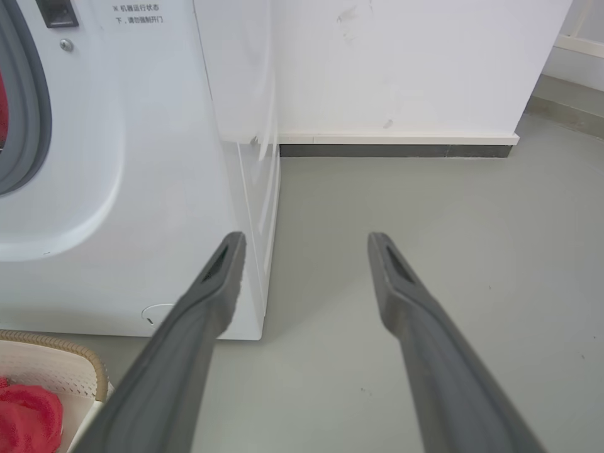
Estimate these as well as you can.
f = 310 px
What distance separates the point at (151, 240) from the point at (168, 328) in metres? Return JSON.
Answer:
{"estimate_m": 0.296}
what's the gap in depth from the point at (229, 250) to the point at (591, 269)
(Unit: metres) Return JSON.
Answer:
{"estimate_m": 0.525}
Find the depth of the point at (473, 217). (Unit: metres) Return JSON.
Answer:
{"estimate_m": 0.755}
